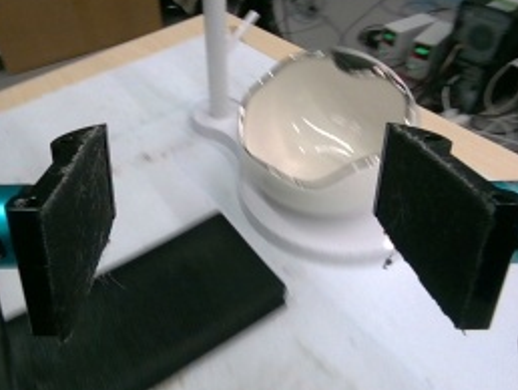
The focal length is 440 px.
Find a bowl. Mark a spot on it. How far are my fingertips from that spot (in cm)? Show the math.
Where the fingertips would meet: pixel (244, 211), depth: about 11.2 cm
Bowl: pixel (318, 107), depth: about 37.9 cm
Forward = object depth - fingertip depth = 37.9 - 11.2 = 26.7 cm
Right of the fingertips: about 8.6 cm
Down from the fingertips: about -7.1 cm
Distance = sqrt(forward^2 + right^2 + down^2) = sqrt(26.7^2 + 8.6^2 + (-7.1)^2) = 28.9 cm
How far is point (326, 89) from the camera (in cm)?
36.8
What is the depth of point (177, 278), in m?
0.312
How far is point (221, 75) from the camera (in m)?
0.427
